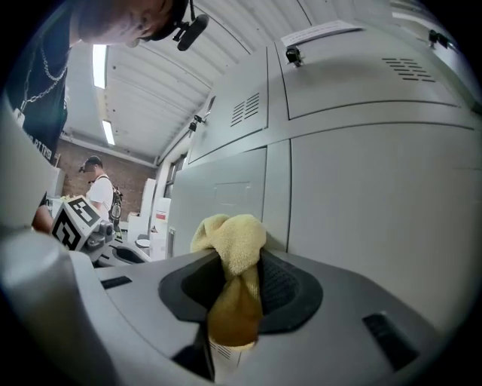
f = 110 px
How far back from the lens is the point at <270, 238>? Measure in centimetres. Return JSON. -> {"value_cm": 11.0}
Is the point at <145, 231> farther from the camera than the cloth at <231, 245>? Return JSON. -> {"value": true}
depth of the door at <226, 197>
Measure in centimetres. Return JSON. -> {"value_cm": 16.3}
I want to know how far the point at <317, 243> is from the camera. Measure in centimetres. Return JSON. -> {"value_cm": 8.1}
What distance is the point at <297, 235> from the camera at? Measure in centimetres. Return JSON. -> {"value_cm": 9.4}
closer one? the point at <148, 224> / the point at <272, 109>
Return JSON. -> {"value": "point at <272, 109>"}
What's the range from the camera to the point at <229, 163>? Measure in centimetres. Return JSON. -> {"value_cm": 17.6}
How long would a straight line from the point at <229, 163> to the point at <148, 224> be? Measure in centimetres. Return JSON. -> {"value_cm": 401.4}
